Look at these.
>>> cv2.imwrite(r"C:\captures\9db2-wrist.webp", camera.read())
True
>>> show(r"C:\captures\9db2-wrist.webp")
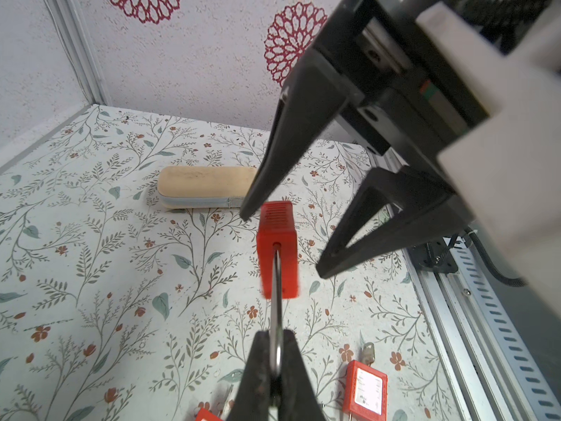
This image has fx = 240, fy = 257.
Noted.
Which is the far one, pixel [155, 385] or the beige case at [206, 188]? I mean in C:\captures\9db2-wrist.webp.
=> the beige case at [206, 188]
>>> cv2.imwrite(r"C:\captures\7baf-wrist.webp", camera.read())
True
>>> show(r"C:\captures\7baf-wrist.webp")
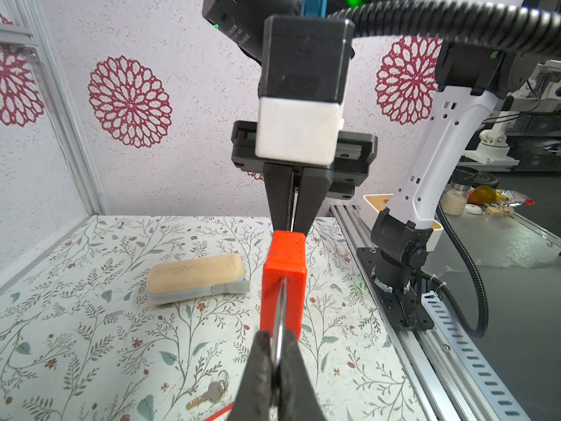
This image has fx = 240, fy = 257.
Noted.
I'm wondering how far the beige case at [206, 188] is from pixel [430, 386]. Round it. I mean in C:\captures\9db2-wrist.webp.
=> 0.39 meters
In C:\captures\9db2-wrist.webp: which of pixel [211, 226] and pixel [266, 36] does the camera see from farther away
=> pixel [266, 36]
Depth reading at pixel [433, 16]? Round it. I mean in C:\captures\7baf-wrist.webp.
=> 0.09 meters
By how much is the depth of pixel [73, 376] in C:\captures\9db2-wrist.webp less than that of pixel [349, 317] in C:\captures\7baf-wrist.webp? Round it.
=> 0.19 meters
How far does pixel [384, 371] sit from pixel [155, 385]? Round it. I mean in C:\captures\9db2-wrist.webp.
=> 0.26 meters
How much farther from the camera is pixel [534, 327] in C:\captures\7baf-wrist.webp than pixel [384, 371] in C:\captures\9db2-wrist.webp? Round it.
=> 0.14 meters
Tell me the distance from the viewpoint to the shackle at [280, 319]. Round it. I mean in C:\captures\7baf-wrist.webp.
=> 0.09 meters
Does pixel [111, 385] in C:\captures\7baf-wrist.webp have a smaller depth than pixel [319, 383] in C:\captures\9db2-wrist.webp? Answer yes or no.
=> no
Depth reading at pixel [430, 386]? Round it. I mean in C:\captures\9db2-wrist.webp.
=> 0.28 meters
